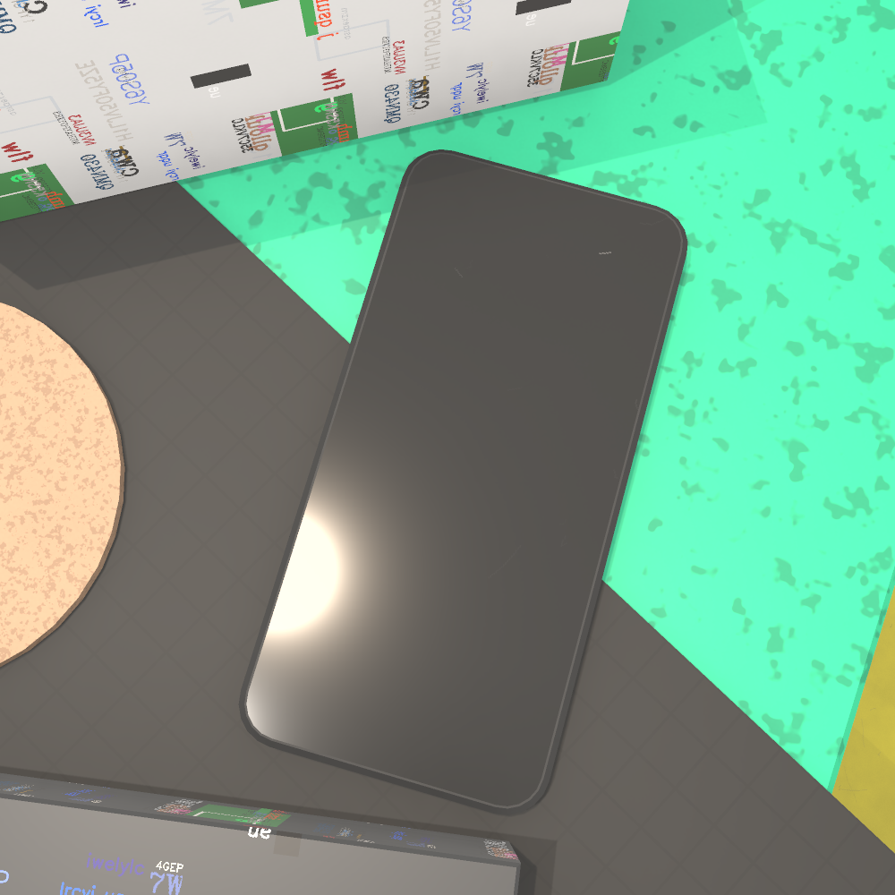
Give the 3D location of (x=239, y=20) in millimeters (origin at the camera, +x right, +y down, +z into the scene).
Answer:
(-42, -86, 249)

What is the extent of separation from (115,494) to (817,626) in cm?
16.8

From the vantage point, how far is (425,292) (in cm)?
29.7

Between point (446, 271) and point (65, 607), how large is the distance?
0.389 ft

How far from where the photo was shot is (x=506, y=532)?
11.24 inches

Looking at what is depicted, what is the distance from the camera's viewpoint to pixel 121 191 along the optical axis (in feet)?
1.010

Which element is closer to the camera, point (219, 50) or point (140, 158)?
point (219, 50)

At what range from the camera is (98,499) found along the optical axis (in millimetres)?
290

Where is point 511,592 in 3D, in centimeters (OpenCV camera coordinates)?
(1.5, 3.3, 28.3)

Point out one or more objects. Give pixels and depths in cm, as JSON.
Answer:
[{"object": "phone", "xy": [467, 484], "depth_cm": 28.8}]

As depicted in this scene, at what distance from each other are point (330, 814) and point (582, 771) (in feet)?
0.190

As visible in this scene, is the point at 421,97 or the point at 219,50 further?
the point at 421,97

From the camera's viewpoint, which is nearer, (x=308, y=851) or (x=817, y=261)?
(x=308, y=851)

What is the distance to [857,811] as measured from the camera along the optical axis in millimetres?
1109

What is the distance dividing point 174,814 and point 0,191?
0.150 meters

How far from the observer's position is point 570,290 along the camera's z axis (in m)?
0.297

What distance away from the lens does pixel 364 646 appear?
28.0 centimetres

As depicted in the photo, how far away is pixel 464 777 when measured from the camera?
0.900 feet
